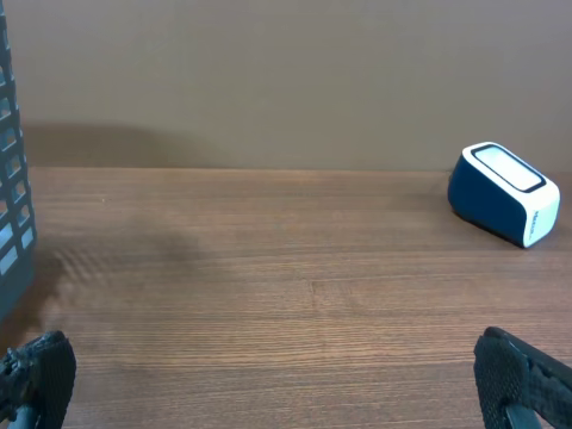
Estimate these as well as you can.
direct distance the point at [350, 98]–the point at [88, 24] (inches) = 15.1
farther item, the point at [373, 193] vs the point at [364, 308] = point at [373, 193]
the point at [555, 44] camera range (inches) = 22.6
